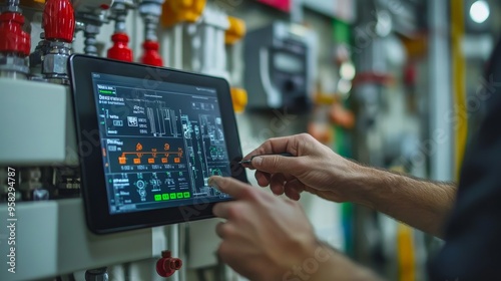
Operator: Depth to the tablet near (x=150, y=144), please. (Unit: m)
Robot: 0.716 meters.
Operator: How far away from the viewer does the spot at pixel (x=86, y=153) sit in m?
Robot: 0.655 meters.
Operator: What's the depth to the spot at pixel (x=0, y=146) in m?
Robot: 0.621 meters.
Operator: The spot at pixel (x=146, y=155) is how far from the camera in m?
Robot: 0.709 meters.
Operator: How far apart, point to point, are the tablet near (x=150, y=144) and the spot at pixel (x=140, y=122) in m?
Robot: 0.027 meters.
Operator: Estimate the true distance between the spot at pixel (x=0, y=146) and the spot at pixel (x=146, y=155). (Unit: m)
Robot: 0.162 meters.
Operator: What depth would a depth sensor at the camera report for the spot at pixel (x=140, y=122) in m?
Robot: 0.714 meters.
